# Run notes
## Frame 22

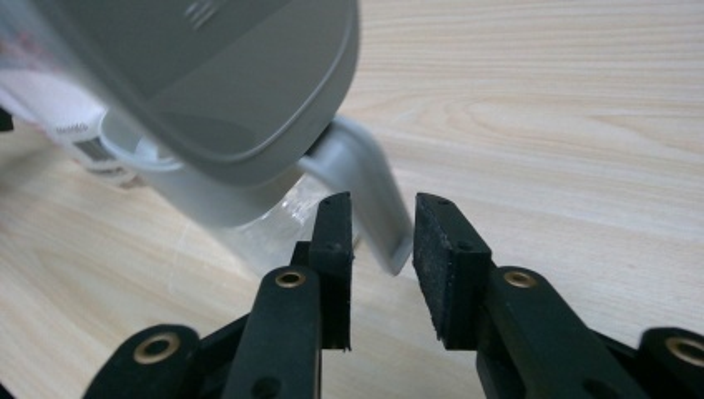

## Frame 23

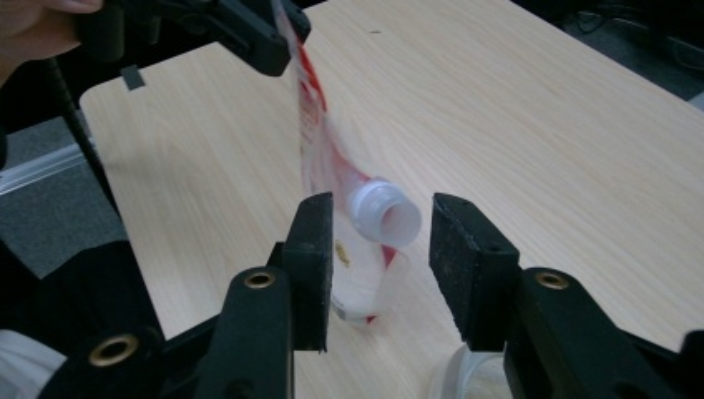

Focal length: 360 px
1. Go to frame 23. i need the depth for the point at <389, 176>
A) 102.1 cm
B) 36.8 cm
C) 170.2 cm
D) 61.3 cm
B) 36.8 cm
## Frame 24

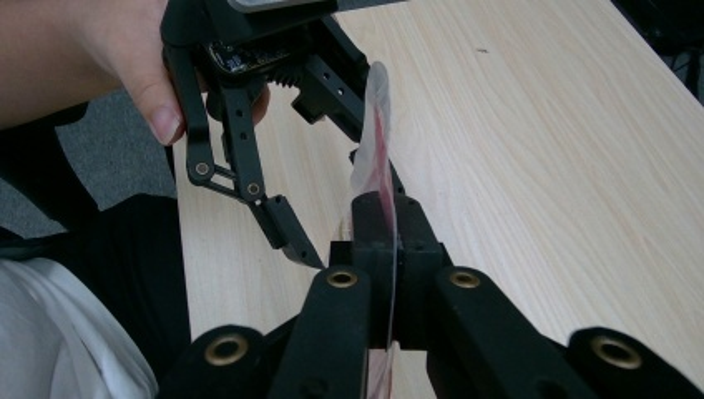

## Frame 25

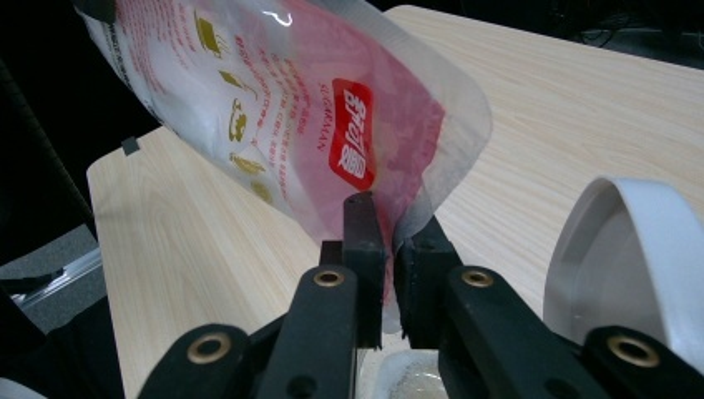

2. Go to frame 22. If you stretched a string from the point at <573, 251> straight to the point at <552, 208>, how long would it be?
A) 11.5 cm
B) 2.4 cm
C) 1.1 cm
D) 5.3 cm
B) 2.4 cm
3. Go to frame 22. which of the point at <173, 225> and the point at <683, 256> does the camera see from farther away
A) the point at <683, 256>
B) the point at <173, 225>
B) the point at <173, 225>
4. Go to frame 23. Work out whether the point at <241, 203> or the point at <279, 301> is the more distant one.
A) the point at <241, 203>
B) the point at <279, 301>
A) the point at <241, 203>
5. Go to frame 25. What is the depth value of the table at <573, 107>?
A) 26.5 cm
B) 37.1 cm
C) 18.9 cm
B) 37.1 cm
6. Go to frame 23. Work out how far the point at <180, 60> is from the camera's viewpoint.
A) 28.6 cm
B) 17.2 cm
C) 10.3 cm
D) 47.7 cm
D) 47.7 cm
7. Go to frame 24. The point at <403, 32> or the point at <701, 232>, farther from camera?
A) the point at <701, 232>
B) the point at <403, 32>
B) the point at <403, 32>
